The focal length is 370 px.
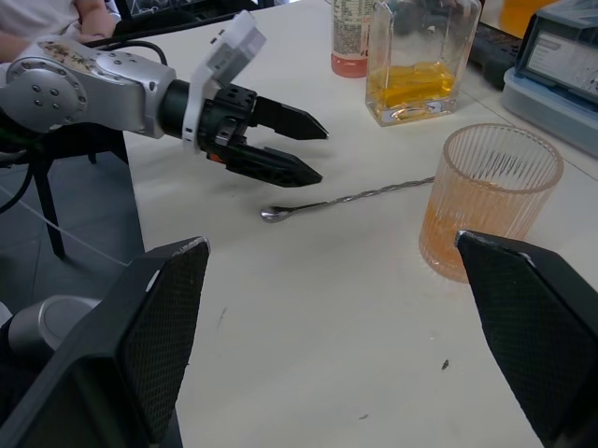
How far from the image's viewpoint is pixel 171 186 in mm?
349

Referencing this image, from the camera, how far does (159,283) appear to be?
0.069 meters

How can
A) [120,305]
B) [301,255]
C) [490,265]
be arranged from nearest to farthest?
[120,305] → [490,265] → [301,255]

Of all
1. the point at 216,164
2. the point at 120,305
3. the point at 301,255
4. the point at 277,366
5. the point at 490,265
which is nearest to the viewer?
the point at 120,305

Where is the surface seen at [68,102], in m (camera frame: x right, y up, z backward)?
(-0.168, 0.086, -0.266)

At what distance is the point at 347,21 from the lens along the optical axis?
0.425 m

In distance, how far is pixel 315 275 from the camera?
0.278 metres

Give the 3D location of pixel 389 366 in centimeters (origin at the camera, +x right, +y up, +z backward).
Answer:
(5.7, -9.3, -23.1)

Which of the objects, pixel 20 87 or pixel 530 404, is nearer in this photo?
pixel 530 404

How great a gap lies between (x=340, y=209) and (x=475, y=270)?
0.746 feet

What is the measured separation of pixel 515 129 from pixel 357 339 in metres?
0.173

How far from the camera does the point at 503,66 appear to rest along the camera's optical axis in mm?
410

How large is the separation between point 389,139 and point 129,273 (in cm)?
35.5

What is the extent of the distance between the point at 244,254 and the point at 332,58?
0.314 m

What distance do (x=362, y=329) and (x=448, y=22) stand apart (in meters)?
0.286

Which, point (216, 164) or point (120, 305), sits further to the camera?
point (216, 164)

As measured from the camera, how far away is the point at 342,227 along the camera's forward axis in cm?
30.8

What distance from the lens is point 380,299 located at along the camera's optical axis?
263 mm

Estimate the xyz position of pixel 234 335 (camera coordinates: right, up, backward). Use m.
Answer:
(-0.044, -0.078, -0.248)

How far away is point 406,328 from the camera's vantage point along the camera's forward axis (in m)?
0.248

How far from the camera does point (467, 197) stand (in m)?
0.217

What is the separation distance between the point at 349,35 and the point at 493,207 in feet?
1.031

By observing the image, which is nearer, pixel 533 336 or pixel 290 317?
pixel 533 336
